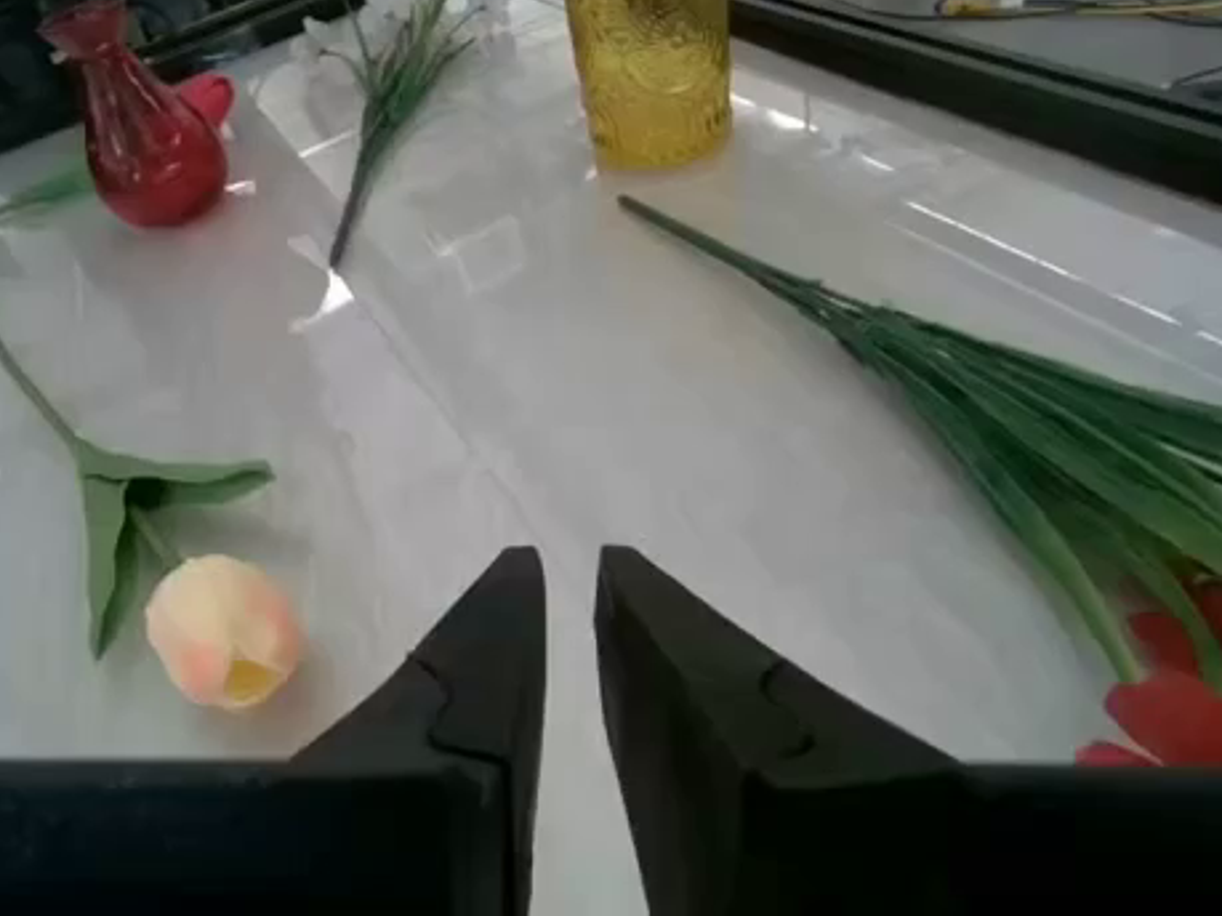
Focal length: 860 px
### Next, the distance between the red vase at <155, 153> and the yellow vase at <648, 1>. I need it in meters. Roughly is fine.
Best guess: 0.25 m.

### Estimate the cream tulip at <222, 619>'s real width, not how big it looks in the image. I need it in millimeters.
The cream tulip at <222, 619>: about 32 mm.

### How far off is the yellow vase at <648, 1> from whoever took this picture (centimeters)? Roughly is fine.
Approximately 32 cm.

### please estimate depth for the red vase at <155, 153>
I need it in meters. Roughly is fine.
0.43 m, roughly.

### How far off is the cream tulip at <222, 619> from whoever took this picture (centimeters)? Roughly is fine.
I'd estimate 21 cm.

